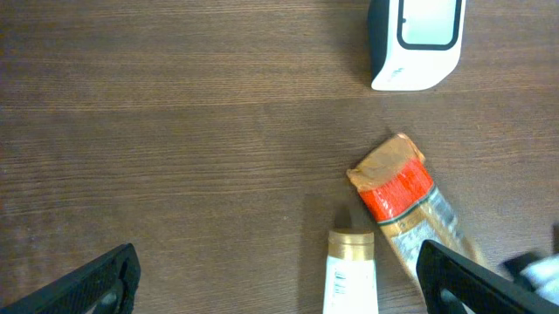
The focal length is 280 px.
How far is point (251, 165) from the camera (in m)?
0.333
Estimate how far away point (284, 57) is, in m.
0.358
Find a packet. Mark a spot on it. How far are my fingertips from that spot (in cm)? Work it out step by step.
Where the fingertips would meet: pixel (277, 258), depth ≈ 9.5 cm
Packet: pixel (410, 208), depth ≈ 32.1 cm
Ahead = object depth − fingertip depth = 32.1 − 9.5 = 22.6 cm
Right of the fingertips ≈ 14.9 cm
Down from the fingertips ≈ 2.4 cm
Straight-line distance = √(ahead² + right² + down²) = √(22.6² + 14.9² + 2.4²) = 27.2 cm
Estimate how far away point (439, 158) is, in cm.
36.6
